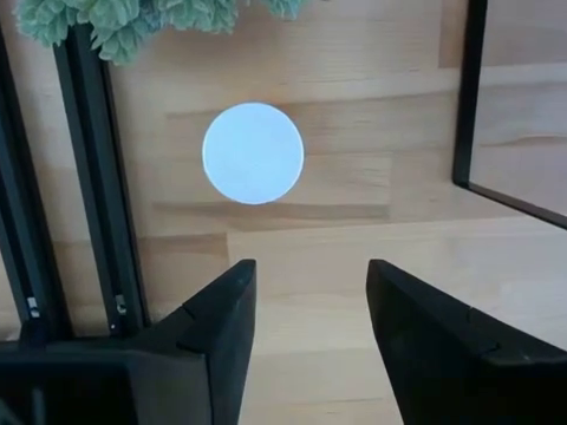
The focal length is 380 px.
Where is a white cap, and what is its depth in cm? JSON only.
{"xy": [252, 154], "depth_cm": 16.8}
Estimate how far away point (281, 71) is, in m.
0.218
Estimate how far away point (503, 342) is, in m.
0.062
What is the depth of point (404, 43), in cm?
21.6
